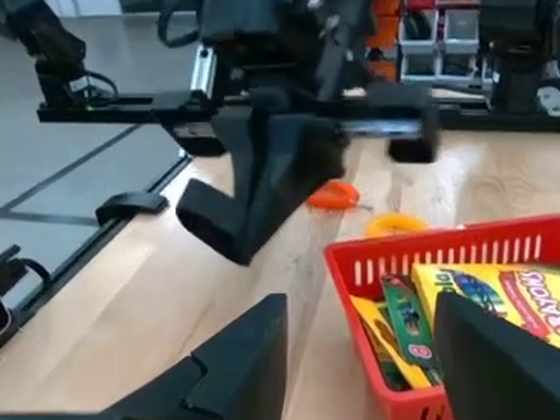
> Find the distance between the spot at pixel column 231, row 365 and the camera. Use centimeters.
7.0
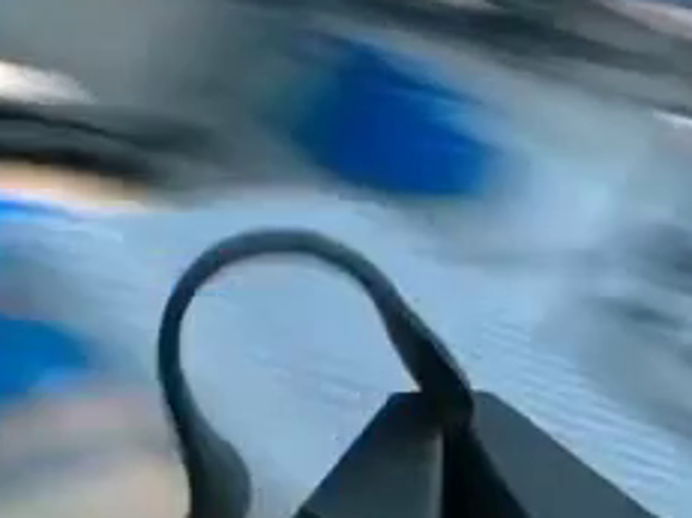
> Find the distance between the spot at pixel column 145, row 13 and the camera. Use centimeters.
304.5
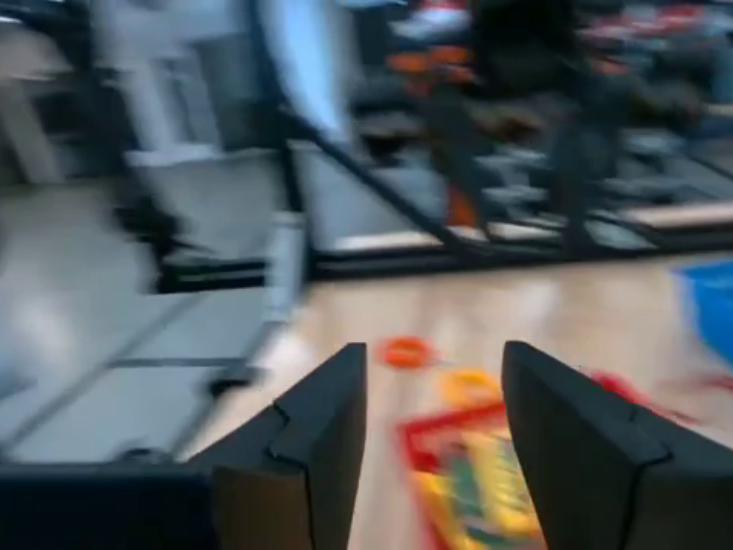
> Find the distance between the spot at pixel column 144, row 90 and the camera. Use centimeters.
451.0
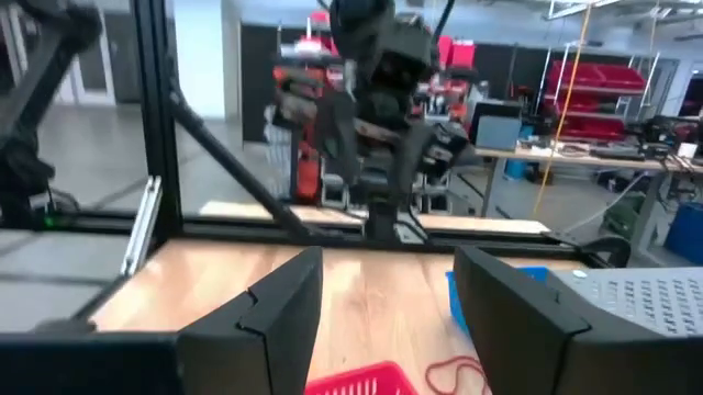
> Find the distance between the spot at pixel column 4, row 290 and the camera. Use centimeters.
169.9
